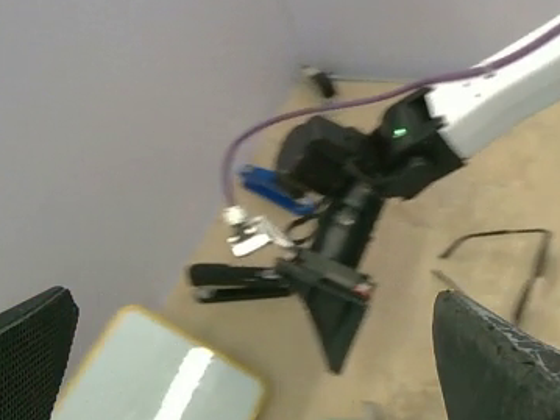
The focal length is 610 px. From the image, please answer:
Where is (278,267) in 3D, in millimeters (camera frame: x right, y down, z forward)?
(-1, 57, 605)

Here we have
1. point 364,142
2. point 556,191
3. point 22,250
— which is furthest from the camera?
point 556,191

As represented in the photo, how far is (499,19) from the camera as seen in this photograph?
97.5 centimetres

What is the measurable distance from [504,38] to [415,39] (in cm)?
15.5

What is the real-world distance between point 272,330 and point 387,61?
0.580 m

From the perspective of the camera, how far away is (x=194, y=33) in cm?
93.2

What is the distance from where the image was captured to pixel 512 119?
53.8cm

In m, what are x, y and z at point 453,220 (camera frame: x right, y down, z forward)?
(0.251, 0.016, 0.876)

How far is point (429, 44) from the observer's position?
3.516 feet

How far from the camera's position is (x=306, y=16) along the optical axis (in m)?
1.157

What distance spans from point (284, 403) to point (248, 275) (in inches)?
7.46

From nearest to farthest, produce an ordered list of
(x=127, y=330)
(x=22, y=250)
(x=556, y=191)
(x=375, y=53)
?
(x=22, y=250)
(x=127, y=330)
(x=556, y=191)
(x=375, y=53)

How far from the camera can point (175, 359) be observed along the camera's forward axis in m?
0.760

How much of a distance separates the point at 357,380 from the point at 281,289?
0.176 m

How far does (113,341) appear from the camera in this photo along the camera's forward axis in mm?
755

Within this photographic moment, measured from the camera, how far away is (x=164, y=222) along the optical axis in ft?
3.051

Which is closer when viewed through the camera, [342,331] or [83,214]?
[342,331]

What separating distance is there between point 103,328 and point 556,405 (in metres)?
0.826

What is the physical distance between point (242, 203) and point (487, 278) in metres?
0.422

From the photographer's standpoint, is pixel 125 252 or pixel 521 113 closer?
pixel 521 113

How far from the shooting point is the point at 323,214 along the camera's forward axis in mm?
609

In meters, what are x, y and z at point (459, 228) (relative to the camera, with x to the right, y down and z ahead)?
(0.256, 0.027, 0.864)
